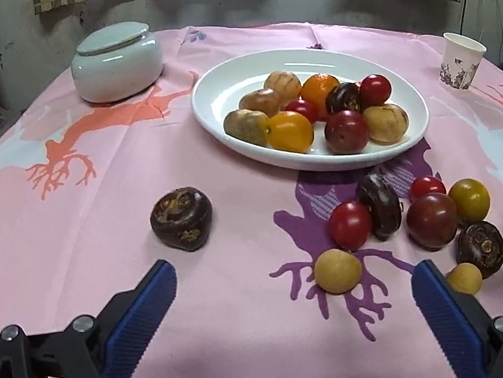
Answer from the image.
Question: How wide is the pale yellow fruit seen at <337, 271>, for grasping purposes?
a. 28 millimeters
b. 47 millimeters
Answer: a

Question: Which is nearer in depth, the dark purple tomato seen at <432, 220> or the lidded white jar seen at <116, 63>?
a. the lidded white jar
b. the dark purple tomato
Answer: b

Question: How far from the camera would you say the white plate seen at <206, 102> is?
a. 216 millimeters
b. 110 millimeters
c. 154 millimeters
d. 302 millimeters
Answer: d

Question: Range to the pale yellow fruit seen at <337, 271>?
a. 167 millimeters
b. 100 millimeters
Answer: a

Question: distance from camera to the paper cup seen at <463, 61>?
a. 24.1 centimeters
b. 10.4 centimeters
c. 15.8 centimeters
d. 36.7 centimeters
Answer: d

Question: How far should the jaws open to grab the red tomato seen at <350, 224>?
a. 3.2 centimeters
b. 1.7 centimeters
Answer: a

